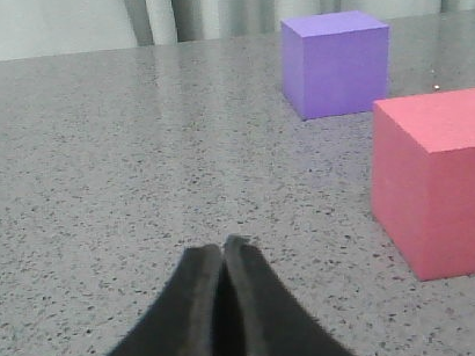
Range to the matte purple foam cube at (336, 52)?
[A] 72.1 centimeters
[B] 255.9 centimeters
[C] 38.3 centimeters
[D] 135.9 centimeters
C
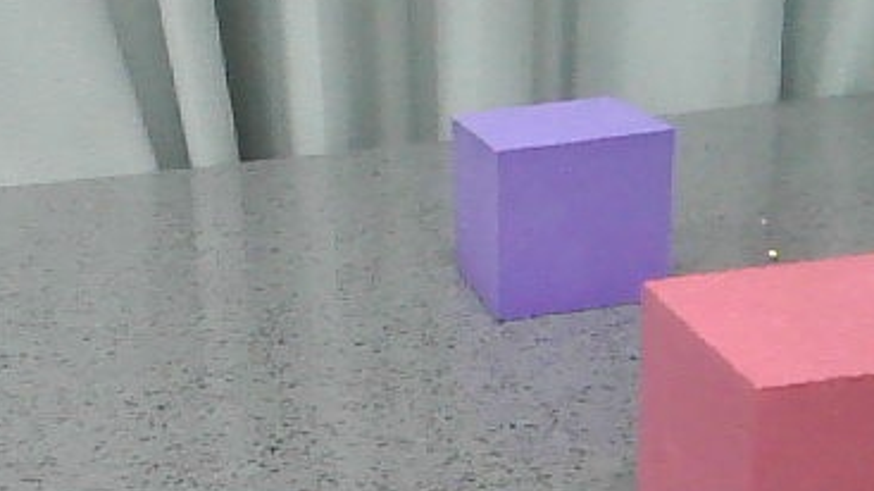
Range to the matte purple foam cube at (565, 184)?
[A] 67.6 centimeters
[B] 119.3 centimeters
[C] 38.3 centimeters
C
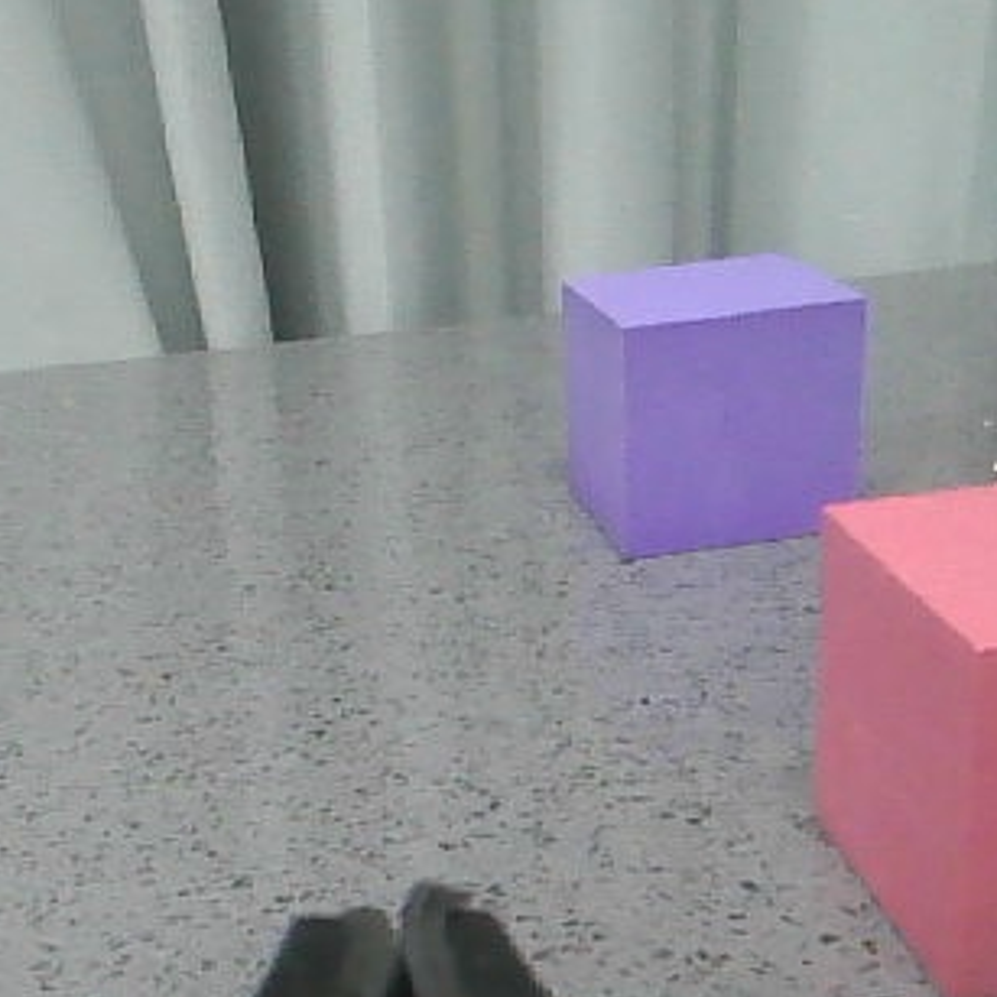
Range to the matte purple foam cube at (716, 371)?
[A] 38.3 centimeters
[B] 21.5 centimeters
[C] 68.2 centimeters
A
